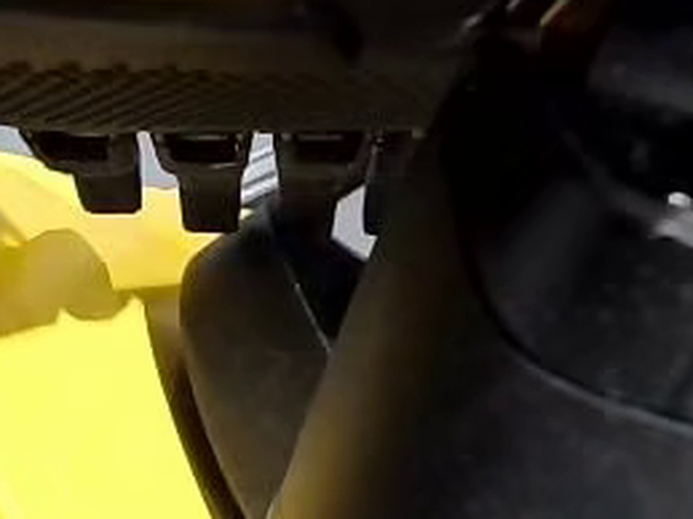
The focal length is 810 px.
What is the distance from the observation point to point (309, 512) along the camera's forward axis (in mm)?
65

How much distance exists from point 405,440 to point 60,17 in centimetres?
3.9

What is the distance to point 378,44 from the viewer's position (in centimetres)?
6.2

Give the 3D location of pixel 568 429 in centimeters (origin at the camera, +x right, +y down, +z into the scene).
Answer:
(1.5, 1.1, 5.5)

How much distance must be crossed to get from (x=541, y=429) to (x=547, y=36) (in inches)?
1.08

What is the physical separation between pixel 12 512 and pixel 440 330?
7.7cm

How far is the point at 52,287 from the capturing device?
0.158m

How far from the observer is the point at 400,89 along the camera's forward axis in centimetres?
7.1

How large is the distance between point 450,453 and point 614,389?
12 millimetres

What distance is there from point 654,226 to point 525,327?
0.033ft

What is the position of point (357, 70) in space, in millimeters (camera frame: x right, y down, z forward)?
(1, -15, 67)

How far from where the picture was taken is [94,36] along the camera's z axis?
59mm

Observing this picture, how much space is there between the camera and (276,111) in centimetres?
8.0

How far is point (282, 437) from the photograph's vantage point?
0.180 metres

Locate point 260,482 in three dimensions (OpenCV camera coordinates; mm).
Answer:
(-19, 50, 179)

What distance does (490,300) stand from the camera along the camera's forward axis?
0.055 metres

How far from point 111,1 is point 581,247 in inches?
1.41

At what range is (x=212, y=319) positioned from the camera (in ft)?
0.616
